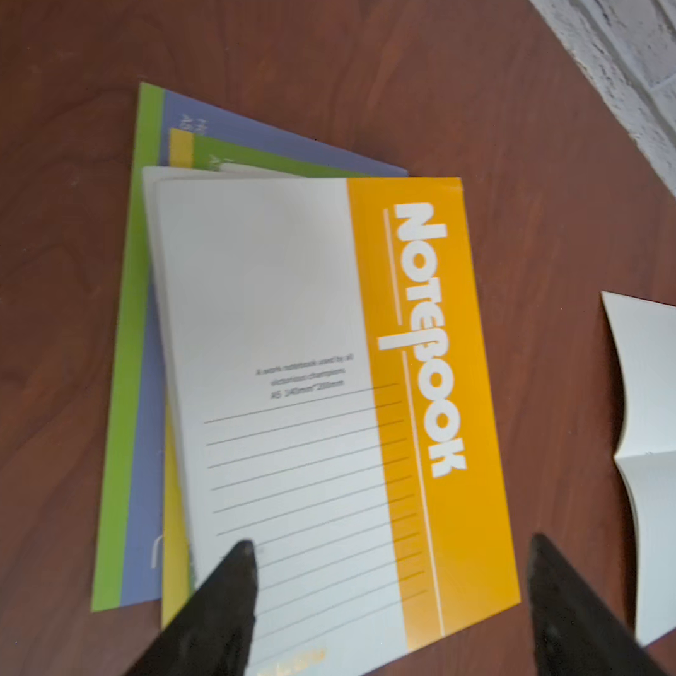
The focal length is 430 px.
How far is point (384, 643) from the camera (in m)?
0.195
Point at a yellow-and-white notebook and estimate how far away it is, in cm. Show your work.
Location: (327, 374)
Endpoints: (176, 433), (489, 387)
Span in pixels = √((489 - 176)² + (433 - 387)²) = 316 px
Actual span ≈ 15.4 cm
Distance from the camera = focal length × actual span / span in pixels = 430 × 15.4 / 316 = 21.0 cm
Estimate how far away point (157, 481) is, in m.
0.181
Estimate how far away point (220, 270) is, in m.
0.178
